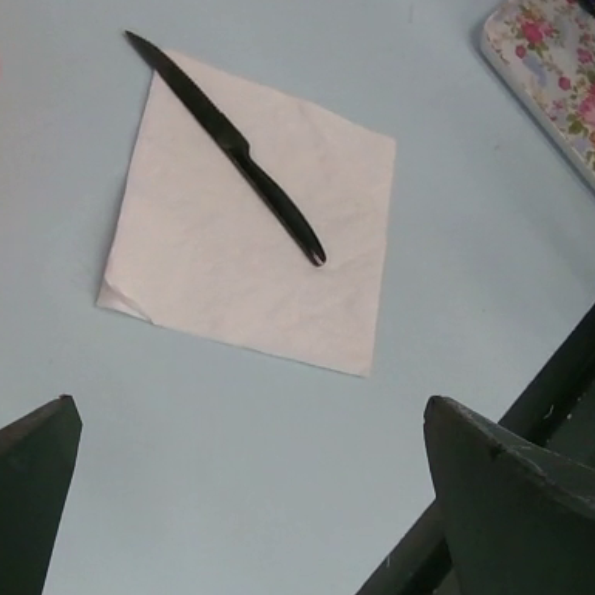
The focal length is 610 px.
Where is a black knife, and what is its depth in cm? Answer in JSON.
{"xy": [186, 90], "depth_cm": 43.6}
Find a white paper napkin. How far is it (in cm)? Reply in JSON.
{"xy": [204, 263], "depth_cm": 41.6}
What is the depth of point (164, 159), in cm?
42.1
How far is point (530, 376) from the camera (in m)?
0.49
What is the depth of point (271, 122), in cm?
45.7
